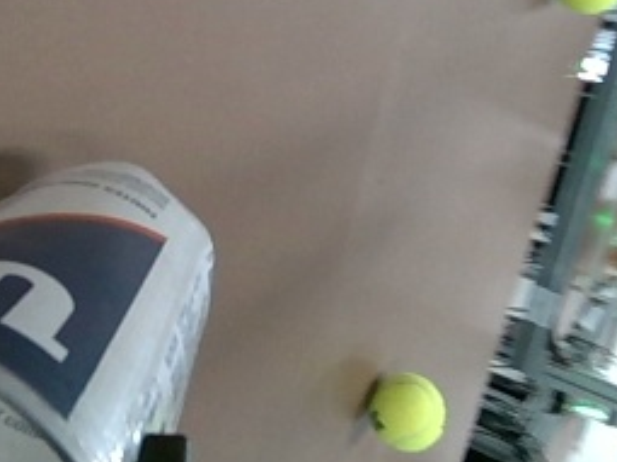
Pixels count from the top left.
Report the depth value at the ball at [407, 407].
The distance between the lens and the ball at [407, 407] is 81.3 cm.
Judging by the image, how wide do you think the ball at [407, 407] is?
A grasp on the ball at [407, 407] requires a jaw opening of about 6.3 cm.
